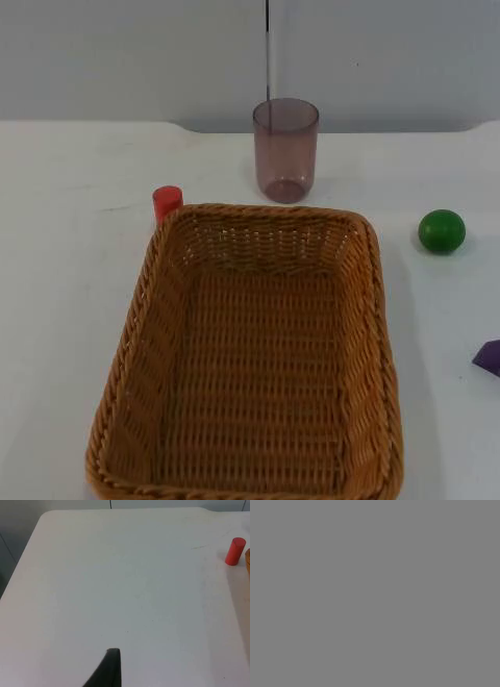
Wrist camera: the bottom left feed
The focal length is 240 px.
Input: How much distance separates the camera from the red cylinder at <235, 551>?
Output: It's roughly 21.5 in from the lens.
